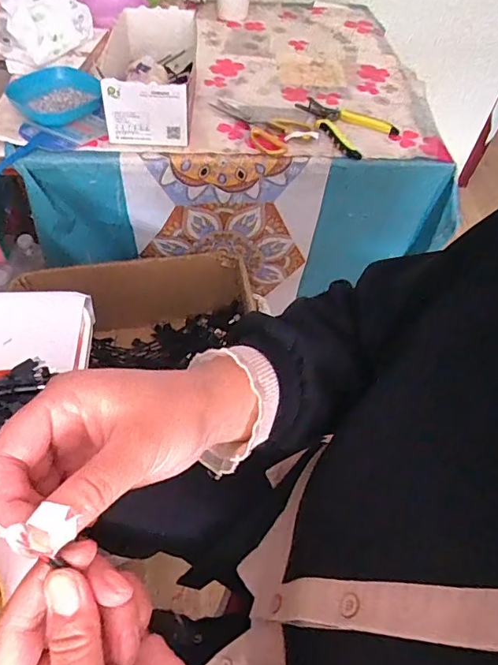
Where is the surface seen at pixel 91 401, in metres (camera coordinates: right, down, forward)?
(-0.075, 0.033, 0.224)

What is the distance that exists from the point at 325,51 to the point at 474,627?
1004 millimetres

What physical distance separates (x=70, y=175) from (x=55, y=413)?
1.975 feet

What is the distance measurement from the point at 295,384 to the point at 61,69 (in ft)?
2.38

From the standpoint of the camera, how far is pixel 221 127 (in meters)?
0.77

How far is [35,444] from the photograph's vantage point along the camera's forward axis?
21.1 cm

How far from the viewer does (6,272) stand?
37.36 inches

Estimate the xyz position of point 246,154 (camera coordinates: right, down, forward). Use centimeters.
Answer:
(-0.5, -27.1, 73.2)

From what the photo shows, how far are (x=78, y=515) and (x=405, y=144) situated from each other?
770 millimetres

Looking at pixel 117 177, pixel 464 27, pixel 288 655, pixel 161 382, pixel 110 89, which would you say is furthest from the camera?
pixel 464 27

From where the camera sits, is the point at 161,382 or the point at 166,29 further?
the point at 166,29

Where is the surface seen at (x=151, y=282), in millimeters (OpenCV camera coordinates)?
(-184, -95, 893)

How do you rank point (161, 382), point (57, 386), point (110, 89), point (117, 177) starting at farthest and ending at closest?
point (117, 177), point (110, 89), point (161, 382), point (57, 386)

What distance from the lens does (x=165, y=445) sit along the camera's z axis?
22.8 cm

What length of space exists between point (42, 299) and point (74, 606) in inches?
17.26

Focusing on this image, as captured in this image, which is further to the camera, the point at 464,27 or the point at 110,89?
the point at 464,27

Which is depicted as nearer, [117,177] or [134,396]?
[134,396]

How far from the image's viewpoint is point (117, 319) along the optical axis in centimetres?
94.2

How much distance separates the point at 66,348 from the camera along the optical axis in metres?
0.52

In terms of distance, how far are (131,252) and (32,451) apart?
72.1 cm

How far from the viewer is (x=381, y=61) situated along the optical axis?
0.95m

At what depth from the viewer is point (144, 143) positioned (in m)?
0.72

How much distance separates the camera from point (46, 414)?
0.707 feet
